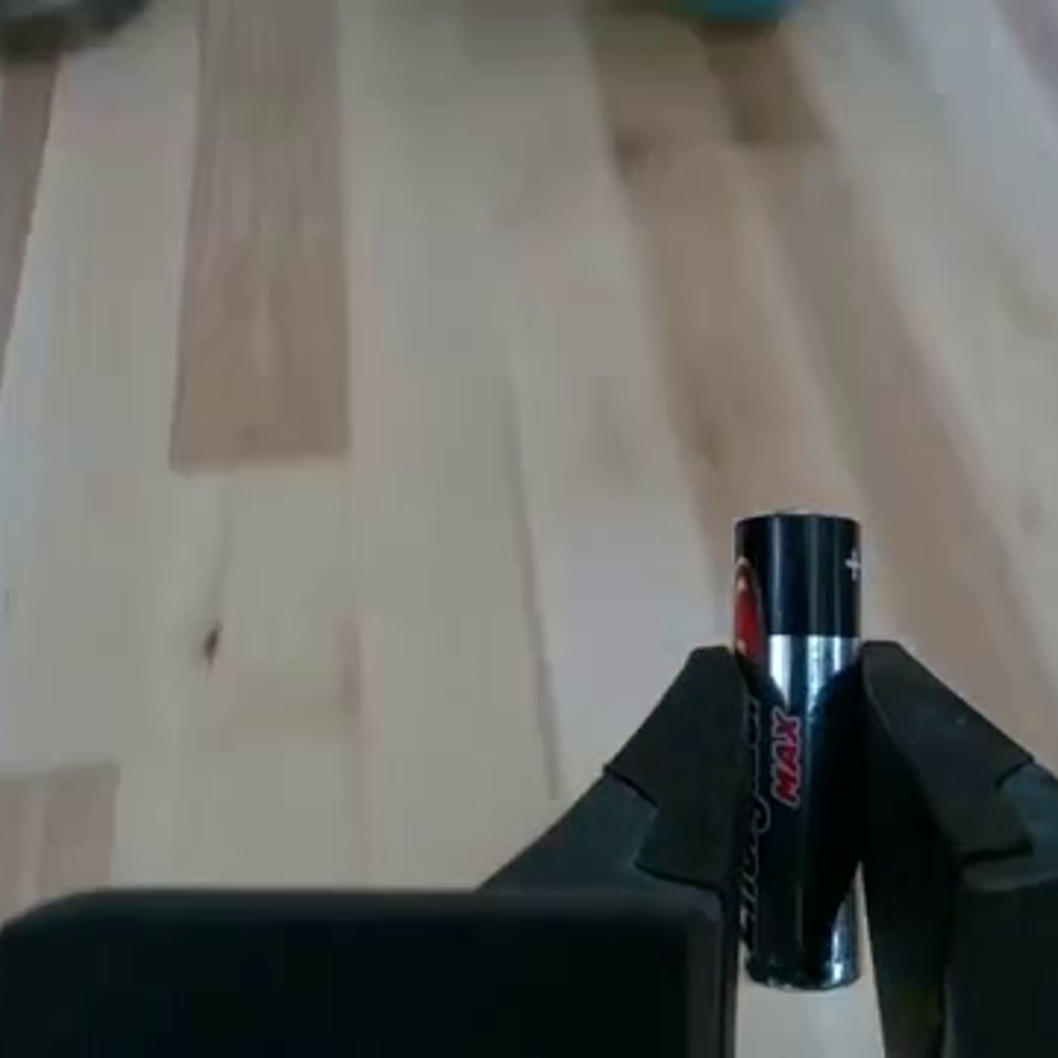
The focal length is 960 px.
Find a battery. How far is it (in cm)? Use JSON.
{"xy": [794, 548], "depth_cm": 9.8}
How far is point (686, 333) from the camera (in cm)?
28.6
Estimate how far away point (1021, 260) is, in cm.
31.8
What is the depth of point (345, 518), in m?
0.24
